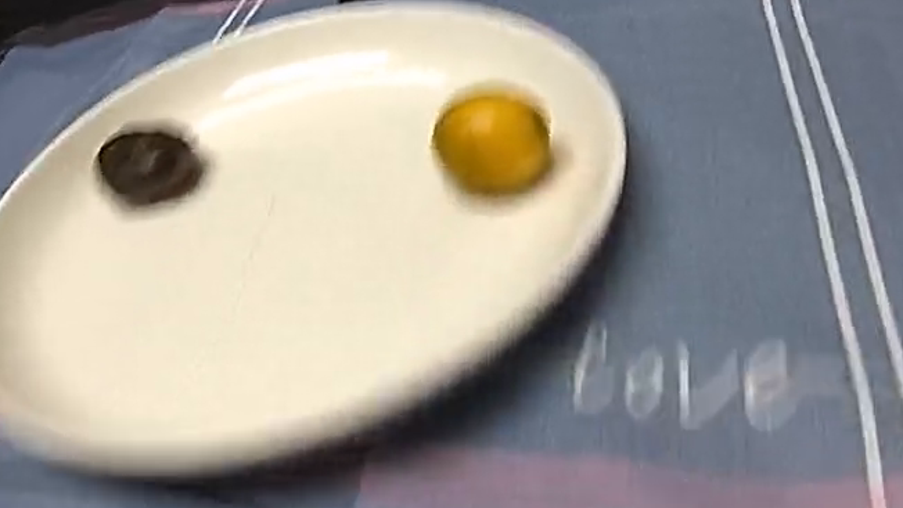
For the white oval plate at x=237, y=356 to get to the yellow fruit at x=493, y=141, it must be dragged across the image to the right.
Moving the dark brown fruit at x=150, y=162 over to the yellow fruit at x=493, y=141 requires a horizontal shift in the frame to the right.
The yellow fruit at x=493, y=141 is the target; the vertical direction the white oval plate at x=237, y=356 needs to travel in the image is up.
